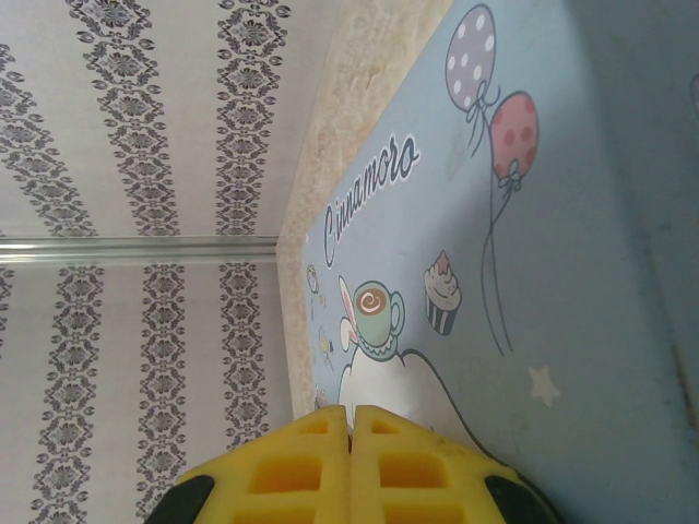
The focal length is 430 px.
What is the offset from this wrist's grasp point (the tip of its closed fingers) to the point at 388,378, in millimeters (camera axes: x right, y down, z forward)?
(10, -4, 27)

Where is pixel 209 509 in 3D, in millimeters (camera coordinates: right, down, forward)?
(-19, 32, 56)

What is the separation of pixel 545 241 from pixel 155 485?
0.75m

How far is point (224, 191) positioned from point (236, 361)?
0.976ft

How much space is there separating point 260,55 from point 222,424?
561mm

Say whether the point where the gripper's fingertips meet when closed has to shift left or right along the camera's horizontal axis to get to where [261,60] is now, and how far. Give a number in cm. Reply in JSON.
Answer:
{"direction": "left", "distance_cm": 9.9}

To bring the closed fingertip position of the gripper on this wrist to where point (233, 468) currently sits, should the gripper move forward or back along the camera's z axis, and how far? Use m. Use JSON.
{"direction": "back", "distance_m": 0.027}

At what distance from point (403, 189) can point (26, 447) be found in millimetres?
767

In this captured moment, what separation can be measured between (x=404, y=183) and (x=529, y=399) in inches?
2.34

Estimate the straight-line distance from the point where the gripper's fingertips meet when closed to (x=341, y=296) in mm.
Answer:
66

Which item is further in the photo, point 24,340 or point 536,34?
point 24,340

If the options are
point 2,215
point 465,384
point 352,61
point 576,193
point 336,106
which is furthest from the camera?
point 2,215

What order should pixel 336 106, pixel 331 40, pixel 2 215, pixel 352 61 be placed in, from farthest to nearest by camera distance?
pixel 2 215
pixel 331 40
pixel 336 106
pixel 352 61

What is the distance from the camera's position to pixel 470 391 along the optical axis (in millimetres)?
86

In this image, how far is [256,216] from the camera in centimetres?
77.4

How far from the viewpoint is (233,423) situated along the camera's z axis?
2.348 feet

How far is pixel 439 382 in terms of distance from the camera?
3.80 inches

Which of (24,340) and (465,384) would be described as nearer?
(465,384)

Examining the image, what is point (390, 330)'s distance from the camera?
0.391 feet

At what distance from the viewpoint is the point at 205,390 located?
726mm

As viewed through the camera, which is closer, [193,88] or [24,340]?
[193,88]

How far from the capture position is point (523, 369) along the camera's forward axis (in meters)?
0.07

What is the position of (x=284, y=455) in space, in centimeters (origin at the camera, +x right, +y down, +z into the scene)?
(-1.1, 3.1, 7.1)

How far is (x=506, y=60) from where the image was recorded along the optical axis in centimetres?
7.3

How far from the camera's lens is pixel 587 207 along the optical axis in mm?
61

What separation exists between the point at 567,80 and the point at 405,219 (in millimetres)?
52

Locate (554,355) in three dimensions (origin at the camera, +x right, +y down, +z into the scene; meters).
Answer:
(0.032, 0.014, 0.067)
